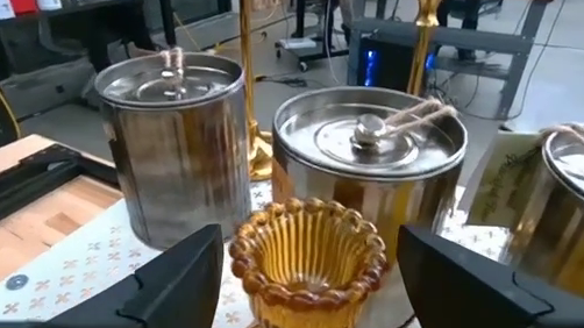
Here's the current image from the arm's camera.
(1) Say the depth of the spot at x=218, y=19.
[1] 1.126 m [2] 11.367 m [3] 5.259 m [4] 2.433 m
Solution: [3]
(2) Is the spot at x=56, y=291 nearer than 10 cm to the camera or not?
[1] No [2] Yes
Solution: [1]
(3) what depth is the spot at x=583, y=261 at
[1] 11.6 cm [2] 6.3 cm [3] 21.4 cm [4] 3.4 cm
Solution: [1]
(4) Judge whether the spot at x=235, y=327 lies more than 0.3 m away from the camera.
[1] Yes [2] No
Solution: [2]
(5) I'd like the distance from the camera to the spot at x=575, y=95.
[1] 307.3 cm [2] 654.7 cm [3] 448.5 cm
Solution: [1]
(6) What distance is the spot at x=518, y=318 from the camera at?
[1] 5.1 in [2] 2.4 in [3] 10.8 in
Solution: [2]
